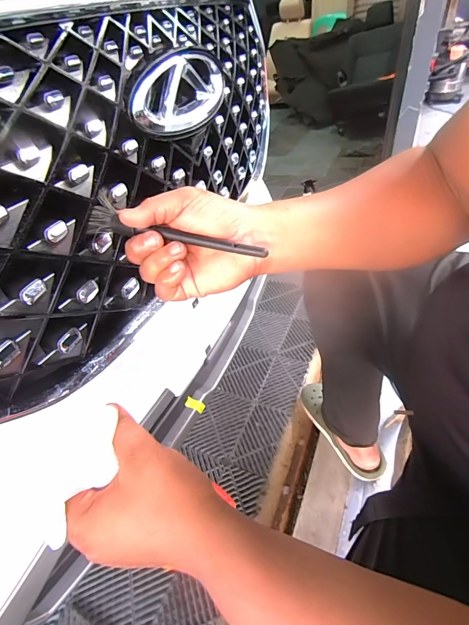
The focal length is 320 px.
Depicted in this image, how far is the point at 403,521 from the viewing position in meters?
0.305

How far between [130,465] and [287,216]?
251 mm

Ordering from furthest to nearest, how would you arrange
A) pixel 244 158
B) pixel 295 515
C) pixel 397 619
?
1. pixel 295 515
2. pixel 244 158
3. pixel 397 619

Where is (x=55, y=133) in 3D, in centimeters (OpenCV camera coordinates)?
(-16.2, -16.2, 29.2)

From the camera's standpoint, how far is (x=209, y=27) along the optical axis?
0.495 m

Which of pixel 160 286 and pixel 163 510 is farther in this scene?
pixel 160 286

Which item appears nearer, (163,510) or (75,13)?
(163,510)

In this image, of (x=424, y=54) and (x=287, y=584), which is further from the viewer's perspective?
(x=424, y=54)

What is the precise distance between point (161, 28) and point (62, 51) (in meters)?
0.170

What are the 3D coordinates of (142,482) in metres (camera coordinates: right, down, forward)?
(-0.062, 0.115, 0.218)

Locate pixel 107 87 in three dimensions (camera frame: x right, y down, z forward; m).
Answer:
(-0.129, -0.228, 0.327)

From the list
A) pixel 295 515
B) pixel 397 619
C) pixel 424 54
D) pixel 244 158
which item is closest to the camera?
pixel 397 619

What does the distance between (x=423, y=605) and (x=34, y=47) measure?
50.6 cm

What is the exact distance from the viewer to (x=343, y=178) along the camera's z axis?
2.407 m

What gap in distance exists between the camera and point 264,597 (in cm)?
19.3

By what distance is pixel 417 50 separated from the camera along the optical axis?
1484 millimetres

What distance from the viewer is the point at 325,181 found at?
241.8 centimetres

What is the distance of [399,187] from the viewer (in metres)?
0.316

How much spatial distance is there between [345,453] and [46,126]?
885 mm

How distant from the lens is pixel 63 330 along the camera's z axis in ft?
1.213

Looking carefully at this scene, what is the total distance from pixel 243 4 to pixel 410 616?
89.0 cm

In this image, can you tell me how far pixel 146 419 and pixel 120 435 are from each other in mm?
280

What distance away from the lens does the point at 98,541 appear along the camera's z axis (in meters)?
0.211
